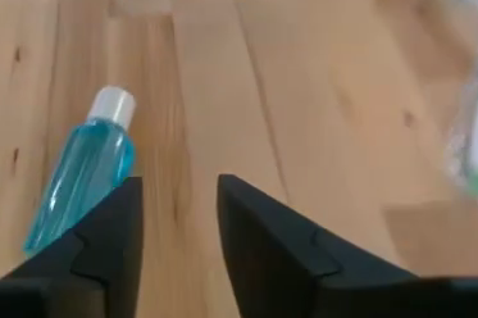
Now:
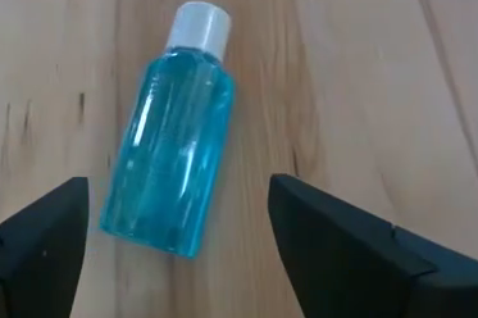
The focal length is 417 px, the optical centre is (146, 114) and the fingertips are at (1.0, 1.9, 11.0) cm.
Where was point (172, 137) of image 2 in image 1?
[87, 183]
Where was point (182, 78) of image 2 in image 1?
[98, 141]
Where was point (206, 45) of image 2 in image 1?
[117, 119]
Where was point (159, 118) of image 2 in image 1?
[78, 169]
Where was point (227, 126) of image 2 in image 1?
[127, 178]
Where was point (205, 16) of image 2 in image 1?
[118, 98]
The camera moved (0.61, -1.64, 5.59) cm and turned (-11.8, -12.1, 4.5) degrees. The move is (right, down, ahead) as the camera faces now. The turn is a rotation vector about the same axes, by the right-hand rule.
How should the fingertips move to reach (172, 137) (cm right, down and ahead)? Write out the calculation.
Same point in image 1: (87, 183)
Lens distortion: small
With the camera's turn undone = (87, 183) rotated by (11.8, 12.1, -4.5) degrees = (178, 97)
Shift in y = 97 − 137 = -40 px
Pixels from centre = 97 − 114 = -17 px
Depth = (focal length × move down − pixels from centre × move ahead) ÷ shift = (417 × (-1.64) − (-17) × 5.59) ÷ (-40) = (-683.88 − (-95.03)) ÷ (-40) = -588.85 ÷ (-40) = 14.7 cm
Right of the camera = (x − centre x) × depth ÷ focal length = (172 − 146) × 14.7 ÷ 417 = 0.9 cm
Down from the camera = (y − centre y) × depth ÷ focal length = (137 − 114) × 14.7 ÷ 417 = 0.8 cm
Offset = (right, down, depth) − fingertips = (0.9, 0.8, 14.7) − (1.0, 1.9, 11.0) = (-0.1, -1.1, 3.7) cm
Between the fingers? no
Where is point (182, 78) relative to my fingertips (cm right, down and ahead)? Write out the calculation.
Same point in image 1: (98, 141)
Lens distortion: small
With the camera's turn undone = (98, 141) rotated by (11.8, 12.1, -4.5) degrees = (185, 55)
Shift in y = 55 − 78 = -23 px
Pixels from centre = 55 − 114 = -59 px
Depth = (focal length × move down − pixels from centre × move ahead) ÷ shift = (417 × (-1.64) − (-59) × 5.59) ÷ (-23) = (-683.88 − (-329.81)) ÷ (-23) = -354.07 ÷ (-23) = 15.4 cm
Right of the camera = (x − centre x) × depth ÷ focal length = (182 − 146) × 15.4 ÷ 417 = 1.3 cm
Down from the camera = (y − centre y) × depth ÷ focal length = (78 − 114) × 15.4 ÷ 417 = -1.3 cm
Offset = (right, down, depth) − fingertips = (1.3, -1.3, 15.4) − (1.0, 1.9, 11.0) = (0.3, -3.2, 4.4) cm
Between the fingers? no
